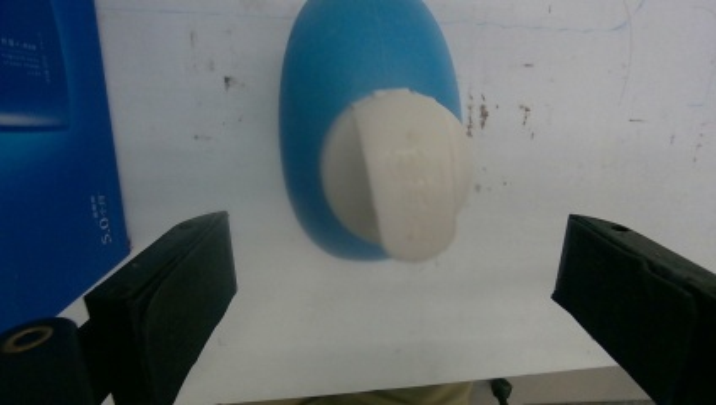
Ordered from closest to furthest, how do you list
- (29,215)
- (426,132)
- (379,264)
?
(426,132)
(29,215)
(379,264)

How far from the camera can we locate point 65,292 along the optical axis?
188 mm

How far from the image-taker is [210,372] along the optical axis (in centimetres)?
29.5

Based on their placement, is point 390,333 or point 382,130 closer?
point 382,130

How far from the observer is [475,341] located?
32.5 cm

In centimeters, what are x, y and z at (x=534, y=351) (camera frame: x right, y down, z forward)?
(16.4, 13.9, 33.9)

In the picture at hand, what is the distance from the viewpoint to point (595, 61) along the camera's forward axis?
0.27 m

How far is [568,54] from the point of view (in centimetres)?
26.8

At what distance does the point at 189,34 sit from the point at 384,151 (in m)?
0.22

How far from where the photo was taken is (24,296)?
0.16 metres

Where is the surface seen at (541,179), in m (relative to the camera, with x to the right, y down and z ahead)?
(0.146, -0.019, 0.292)

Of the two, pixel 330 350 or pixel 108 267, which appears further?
pixel 330 350

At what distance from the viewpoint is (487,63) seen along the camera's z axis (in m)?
0.26

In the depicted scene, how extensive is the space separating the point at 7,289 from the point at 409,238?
0.18 m

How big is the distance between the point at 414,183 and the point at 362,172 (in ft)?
0.03

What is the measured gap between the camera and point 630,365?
0.243 feet

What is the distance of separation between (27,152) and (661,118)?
0.41 meters

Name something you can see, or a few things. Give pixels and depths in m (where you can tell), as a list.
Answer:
- open-topped box (53,169): 0.179 m
- bottle (372,93)
- white cap (397,188): 0.069 m
